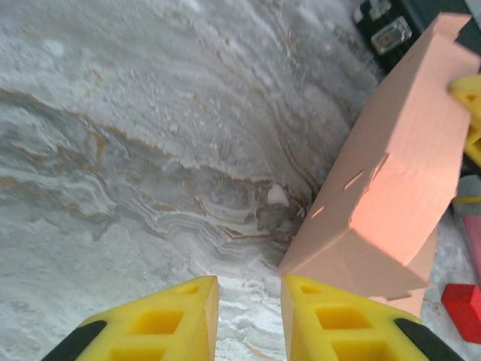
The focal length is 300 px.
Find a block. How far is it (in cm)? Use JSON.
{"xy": [462, 308], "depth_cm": 31.8}
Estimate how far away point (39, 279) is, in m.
0.14
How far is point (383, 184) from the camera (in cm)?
14.0
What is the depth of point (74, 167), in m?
0.17
